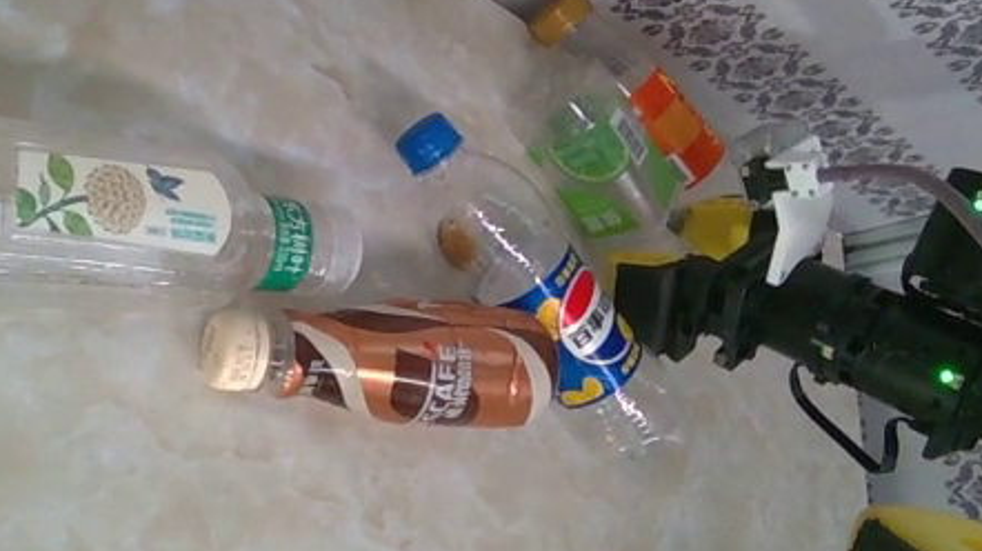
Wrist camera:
> Distance from the blue cap @ (434, 138) to the brown bottle @ (405, 361), in millimetres?
117 mm
> Depth of the blue cap from the viewer, in millimetres?
432 mm
> Hey, how wide's the brown bottle @ (405, 361), in millimetres?
49 mm
> ok so the blue-labelled bottle @ (498, 234) and the brown bottle @ (405, 361), which one is further away from the camera in this shot
The blue-labelled bottle
